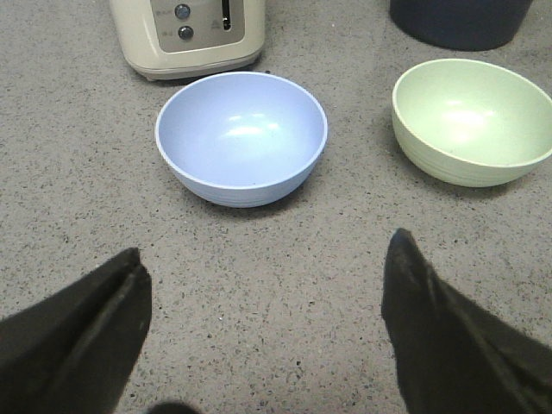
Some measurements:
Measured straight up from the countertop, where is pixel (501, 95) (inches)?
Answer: It's 1.5 in up.
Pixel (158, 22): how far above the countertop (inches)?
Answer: Its height is 2.9 in.
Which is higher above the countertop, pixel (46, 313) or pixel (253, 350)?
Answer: It's pixel (46, 313).
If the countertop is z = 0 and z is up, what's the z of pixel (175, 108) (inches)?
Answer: It's 1.9 in up.
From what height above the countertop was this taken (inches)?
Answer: It's 10.8 in up.
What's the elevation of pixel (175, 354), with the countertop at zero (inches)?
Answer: Its height is 0.0 in.
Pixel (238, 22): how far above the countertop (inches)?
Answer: It's 2.5 in up.
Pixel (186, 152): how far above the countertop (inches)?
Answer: Its height is 0.9 in.
